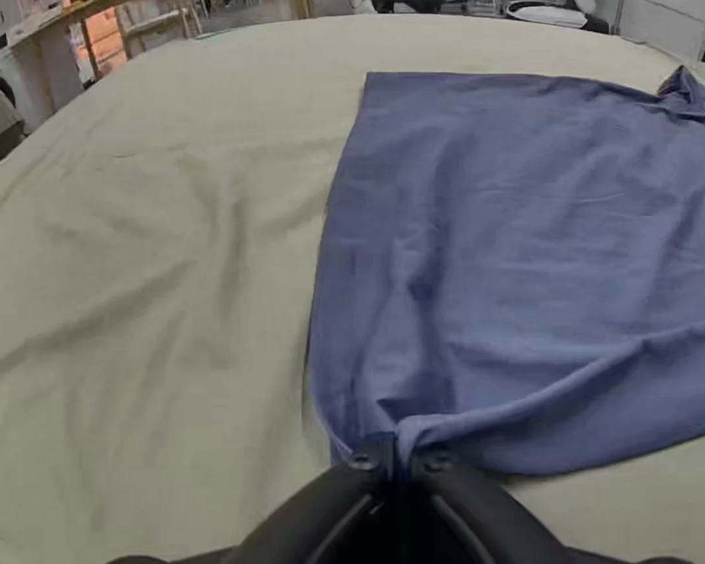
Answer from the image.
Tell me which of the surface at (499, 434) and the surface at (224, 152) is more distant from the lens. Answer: surface at (224, 152)
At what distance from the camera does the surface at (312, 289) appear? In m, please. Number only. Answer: 0.206
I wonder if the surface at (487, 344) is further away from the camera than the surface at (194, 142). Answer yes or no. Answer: No
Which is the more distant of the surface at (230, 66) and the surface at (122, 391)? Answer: surface at (230, 66)
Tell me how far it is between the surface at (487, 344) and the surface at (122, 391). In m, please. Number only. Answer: 0.194
